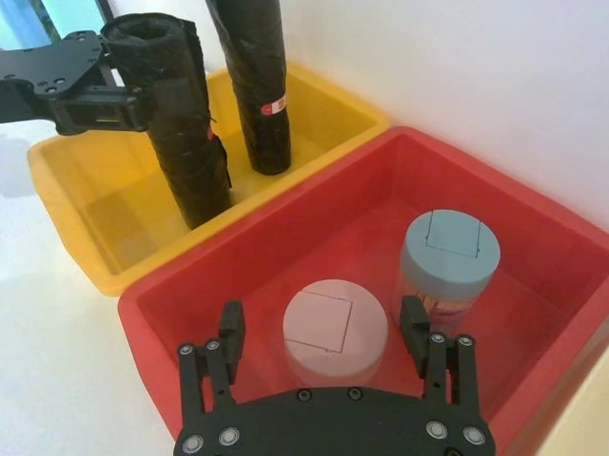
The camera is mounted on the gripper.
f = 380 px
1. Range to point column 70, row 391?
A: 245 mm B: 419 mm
A
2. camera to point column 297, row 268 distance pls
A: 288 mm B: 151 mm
A
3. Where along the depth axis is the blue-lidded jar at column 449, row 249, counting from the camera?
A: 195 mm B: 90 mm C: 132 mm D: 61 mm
A
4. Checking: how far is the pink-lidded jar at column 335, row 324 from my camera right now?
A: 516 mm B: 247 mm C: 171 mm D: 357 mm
C
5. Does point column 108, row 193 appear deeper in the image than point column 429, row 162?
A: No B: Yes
B
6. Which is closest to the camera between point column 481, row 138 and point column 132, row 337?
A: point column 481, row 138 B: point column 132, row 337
B
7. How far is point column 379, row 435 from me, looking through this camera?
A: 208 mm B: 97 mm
B
